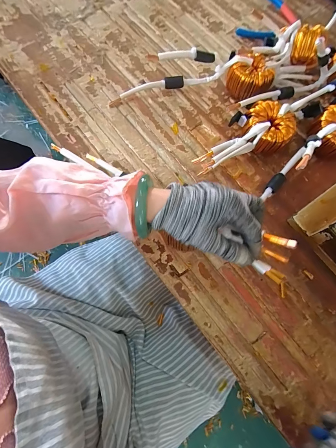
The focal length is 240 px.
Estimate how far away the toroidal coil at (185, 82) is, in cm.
38.4
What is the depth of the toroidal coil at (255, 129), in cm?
35.2
